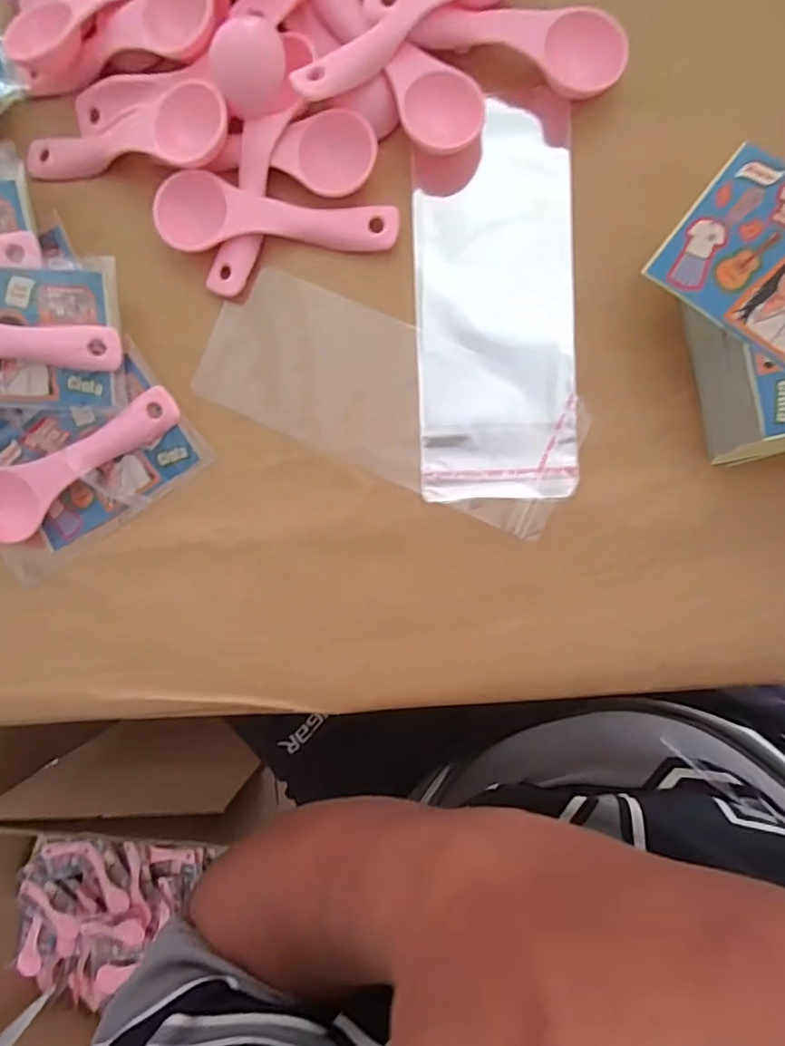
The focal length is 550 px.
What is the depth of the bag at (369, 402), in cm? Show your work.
Opposite edges: (202, 353), (554, 503)
Actual span across the view ~ 17.7 cm
Span in the image = sqrt((554 - 202)**2 + (503 - 353)**2) = 383 px
Distance = focal length * actual span / span in the image = 550 * 17.7 / 383 = 25.4 cm
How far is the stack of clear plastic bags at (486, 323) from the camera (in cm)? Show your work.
Opposite edges: (488, 98), (499, 499)
Actual span across the view ~ 18.6 cm
Span in the image = sqrt((499 - 488)**2 + (499 - 98)**2) = 401 px
Distance = focal length * actual span / span in the image = 550 * 18.6 / 401 = 25.5 cm
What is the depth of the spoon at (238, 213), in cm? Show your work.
Opposite edges: (152, 211), (398, 211)
Actual span across the view ~ 11.3 cm
Span in the image = 398 - 152 = 246 px
Distance = focal length * actual span / span in the image = 550 * 11.3 / 246 = 25.3 cm
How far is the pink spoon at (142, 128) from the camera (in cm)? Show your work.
Opposite edges: (30, 177), (223, 99)
Actual span across the view ~ 9.7 cm
Span in the image = sqrt((223 - 30)**2 + (177 - 99)**2) = 208 px
Distance = focal length * actual span / span in the image = 550 * 9.7 / 208 = 25.6 cm
